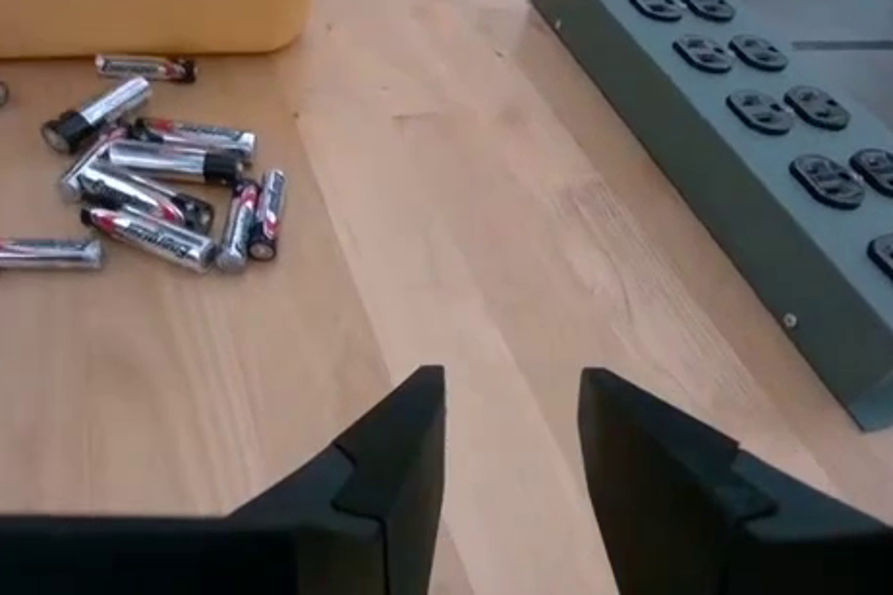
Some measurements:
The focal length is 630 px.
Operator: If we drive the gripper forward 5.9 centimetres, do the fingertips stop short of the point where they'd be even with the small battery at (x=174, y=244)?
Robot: yes
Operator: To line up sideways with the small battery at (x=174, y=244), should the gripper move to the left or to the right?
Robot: left
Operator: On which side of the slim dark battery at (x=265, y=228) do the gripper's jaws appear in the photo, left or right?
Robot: right
